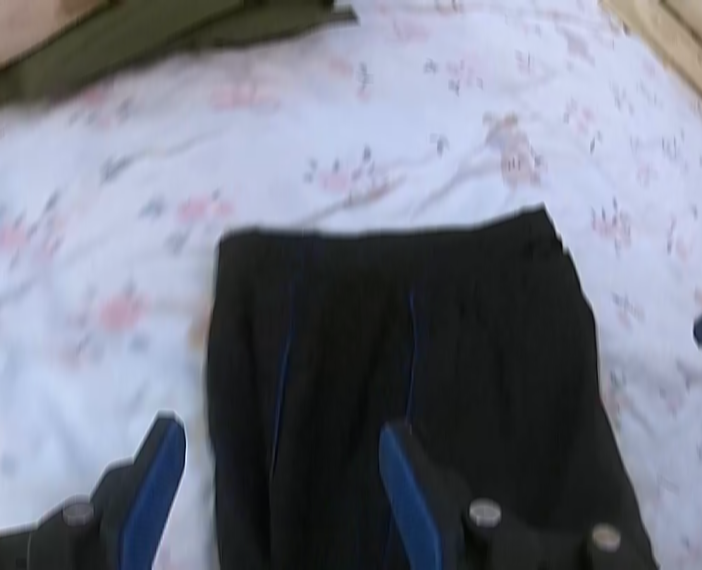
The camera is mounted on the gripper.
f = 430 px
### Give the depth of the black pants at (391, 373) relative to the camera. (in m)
0.207m

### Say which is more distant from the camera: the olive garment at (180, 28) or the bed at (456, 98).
the bed

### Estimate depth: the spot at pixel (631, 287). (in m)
0.301m

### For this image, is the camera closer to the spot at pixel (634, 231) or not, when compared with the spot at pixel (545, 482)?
no

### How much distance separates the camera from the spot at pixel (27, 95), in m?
0.200m

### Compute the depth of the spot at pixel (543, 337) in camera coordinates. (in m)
0.226m

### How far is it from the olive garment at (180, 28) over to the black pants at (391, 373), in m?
0.241m

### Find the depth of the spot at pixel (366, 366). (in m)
0.205m

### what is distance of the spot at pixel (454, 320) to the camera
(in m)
0.223m

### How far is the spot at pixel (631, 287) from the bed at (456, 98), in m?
0.206m

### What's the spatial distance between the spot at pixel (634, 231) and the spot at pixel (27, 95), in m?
0.474m

